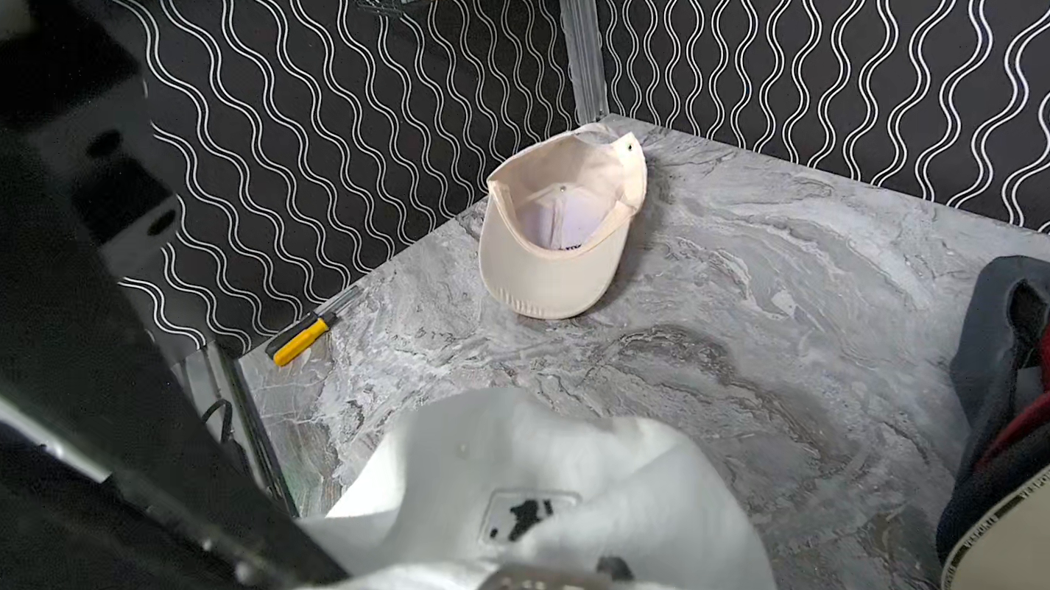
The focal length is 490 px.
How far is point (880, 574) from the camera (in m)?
0.340
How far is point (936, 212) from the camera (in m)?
0.566
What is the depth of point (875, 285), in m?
0.515
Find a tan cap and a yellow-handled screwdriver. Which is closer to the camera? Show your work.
Tan cap: pixel (568, 190), depth: about 74.5 cm
Yellow-handled screwdriver: pixel (288, 346), depth: about 64.5 cm
Depths: 64.5 < 74.5
Closer: yellow-handled screwdriver
